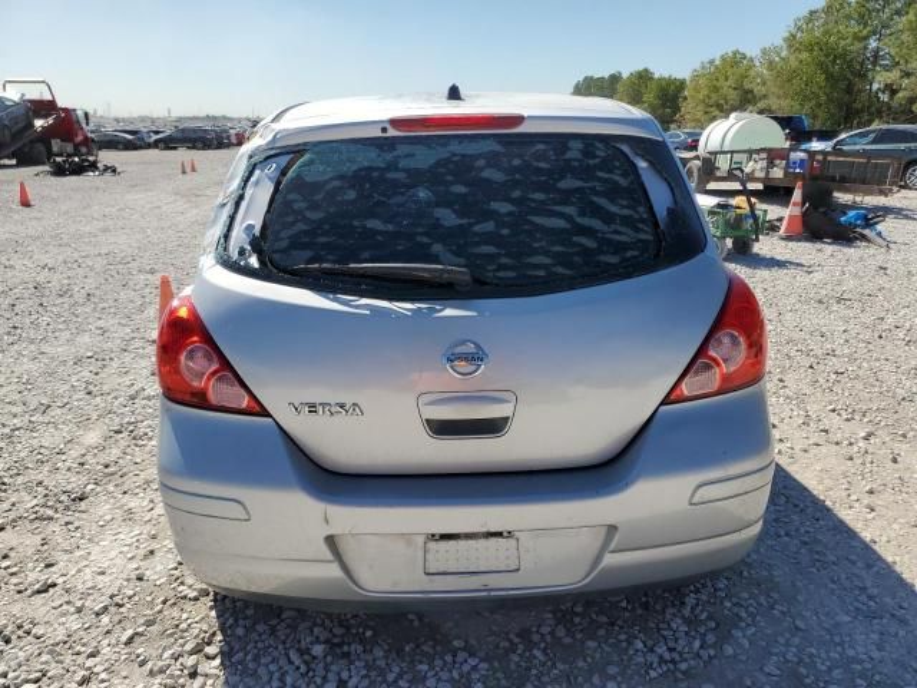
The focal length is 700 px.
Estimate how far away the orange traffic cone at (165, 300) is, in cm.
444.9
